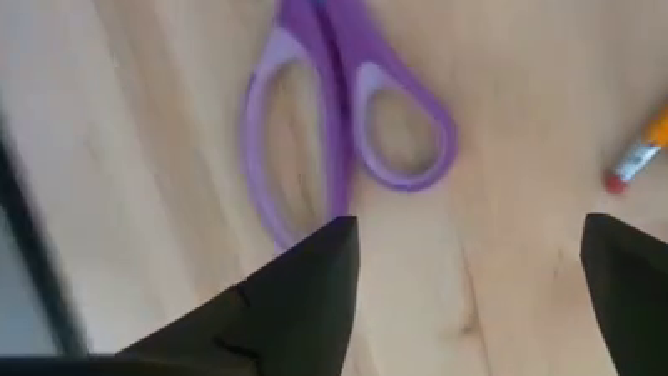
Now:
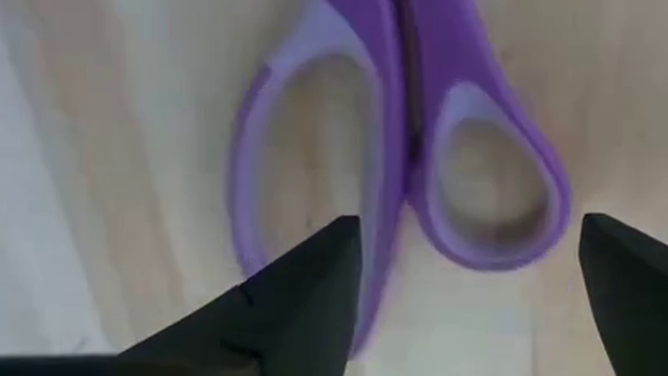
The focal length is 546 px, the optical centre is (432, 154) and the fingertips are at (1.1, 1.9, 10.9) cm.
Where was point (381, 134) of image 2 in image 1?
[325, 105]
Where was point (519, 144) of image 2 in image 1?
[411, 101]
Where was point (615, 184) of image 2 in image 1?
[486, 119]
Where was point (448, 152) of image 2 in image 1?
[372, 113]
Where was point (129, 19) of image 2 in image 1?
[177, 55]
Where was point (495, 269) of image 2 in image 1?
[417, 189]
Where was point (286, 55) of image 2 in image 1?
[263, 65]
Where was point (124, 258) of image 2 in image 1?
[194, 219]
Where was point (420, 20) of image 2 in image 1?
[338, 30]
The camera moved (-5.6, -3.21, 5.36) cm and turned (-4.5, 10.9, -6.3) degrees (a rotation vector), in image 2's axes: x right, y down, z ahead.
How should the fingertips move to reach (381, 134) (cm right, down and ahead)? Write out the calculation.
Same point in image 1: (325, 105)
Lens distortion: small
Corrected for the turn = (325, 105) rotated by (4.5, -10.9, 6.3) degrees = (219, 39)
Parallax in x = 219 − 381 = -162 px
Pixels from centre = 219 − 432 = -213 px
Depth = (focal length × move right − pixels from centre × move ahead) ÷ parallax = (546 × (-5.6) − (-213) × 5.36) ÷ (-162) = (-3057.6 − (-1141.68)) ÷ (-162) = -1915.92 ÷ (-162) = 11.8 cm
Right of the camera = (x − centre x) × depth ÷ focal length = (381 − 432) × 11.8 ÷ 546 = -1.1 cm
Down from the camera = (y − centre y) × depth ÷ focal length = (134 − 154) × 11.8 ÷ 546 = -0.4 cm
Offset = (right, down, depth) − fingertips = (-1.1, -0.4, 11.8) − (1.1, 1.9, 10.9) = (-2.2, -2.3, 0.9) cm
Is that point where the fingertips would close? no
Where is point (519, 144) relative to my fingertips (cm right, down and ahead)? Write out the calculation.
Same point in image 1: (411, 101)
Lens distortion: small
Corrected for the turn = (411, 101) rotated by (4.5, -10.9, 6.3) degrees = (313, 47)
Parallax in x = 313 − 519 = -206 px
Pixels from centre = 313 − 432 = -119 px
Depth = (focal length × move right − pixels from centre × move ahead) ÷ parallax = (546 × (-5.6) − (-119) × 5.36) ÷ (-206) = (-3057.6 − (-637.84)) ÷ (-206) = -2419.76 ÷ (-206) = 11.7 cm
Right of the camera = (x − centre x) × depth ÷ focal length = (519 − 432) × 11.7 ÷ 546 = 1.9 cm
Down from the camera = (y − centre y) × depth ÷ focal length = (144 − 154) × 11.7 ÷ 546 = -0.2 cm
Offset = (right, down, depth) − fingertips = (1.9, -0.2, 11.7) − (1.1, 1.9, 10.9) = (0.8, -2.1, 0.8) cm
Is that point where the fingertips would close? maybe
